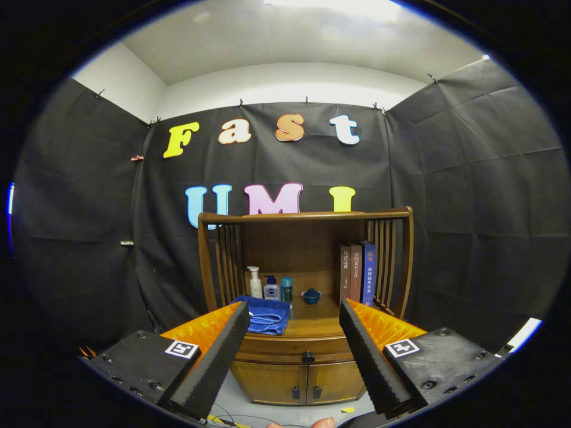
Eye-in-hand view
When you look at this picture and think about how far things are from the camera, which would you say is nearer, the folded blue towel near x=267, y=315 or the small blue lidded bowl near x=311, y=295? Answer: Of the small blue lidded bowl near x=311, y=295 and the folded blue towel near x=267, y=315, the one nearer the lens is the folded blue towel.
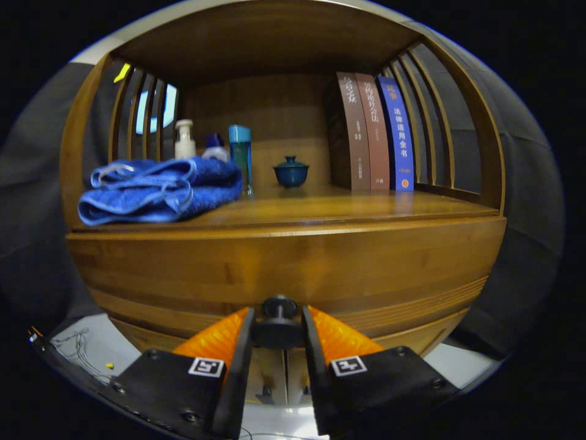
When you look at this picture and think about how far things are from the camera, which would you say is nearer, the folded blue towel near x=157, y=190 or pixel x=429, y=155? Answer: Of pixel x=429, y=155 and the folded blue towel near x=157, y=190, the one nearer the lens is the folded blue towel near x=157, y=190.
